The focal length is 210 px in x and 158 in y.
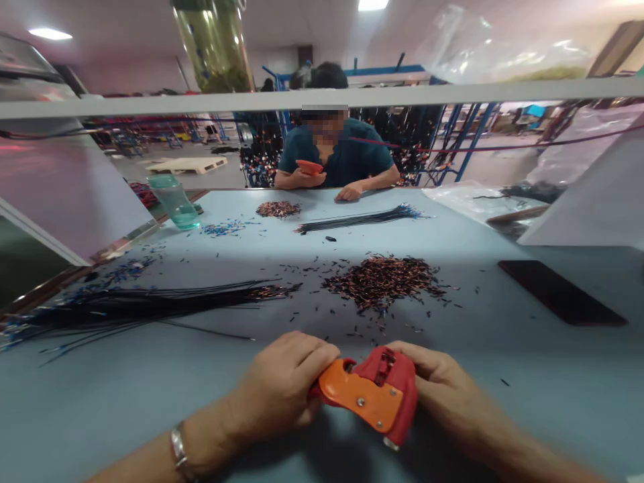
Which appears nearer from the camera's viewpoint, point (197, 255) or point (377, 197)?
point (197, 255)

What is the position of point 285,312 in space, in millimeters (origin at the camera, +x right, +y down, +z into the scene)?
(-59, 152, 340)

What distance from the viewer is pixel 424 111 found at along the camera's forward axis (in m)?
1.734

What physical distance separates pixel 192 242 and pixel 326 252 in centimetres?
34.6

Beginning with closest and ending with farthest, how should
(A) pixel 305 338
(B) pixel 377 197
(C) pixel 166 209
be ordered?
(A) pixel 305 338 < (C) pixel 166 209 < (B) pixel 377 197

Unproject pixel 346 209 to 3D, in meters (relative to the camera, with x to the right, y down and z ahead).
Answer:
(0.078, -0.136, 0.697)

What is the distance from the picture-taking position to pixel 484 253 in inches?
19.08

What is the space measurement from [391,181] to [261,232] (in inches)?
23.92

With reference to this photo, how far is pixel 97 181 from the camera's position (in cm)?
44.2

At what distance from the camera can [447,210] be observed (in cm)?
67.9

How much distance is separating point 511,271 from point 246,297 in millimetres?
507

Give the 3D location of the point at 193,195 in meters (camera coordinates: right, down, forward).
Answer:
(-0.528, -0.248, 0.845)

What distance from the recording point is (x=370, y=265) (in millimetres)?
441

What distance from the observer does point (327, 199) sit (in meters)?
0.779

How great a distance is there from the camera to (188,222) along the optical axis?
61.5 centimetres

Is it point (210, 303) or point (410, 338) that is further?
point (210, 303)

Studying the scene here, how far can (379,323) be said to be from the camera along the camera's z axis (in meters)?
0.324

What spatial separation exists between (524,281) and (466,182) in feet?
2.070

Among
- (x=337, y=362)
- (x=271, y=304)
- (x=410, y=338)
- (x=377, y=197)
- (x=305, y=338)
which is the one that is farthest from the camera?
(x=377, y=197)

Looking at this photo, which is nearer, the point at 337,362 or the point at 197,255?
the point at 337,362

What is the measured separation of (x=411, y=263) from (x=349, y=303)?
18.1 cm

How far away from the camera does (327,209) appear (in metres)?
0.701

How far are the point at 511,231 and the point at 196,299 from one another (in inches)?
28.91
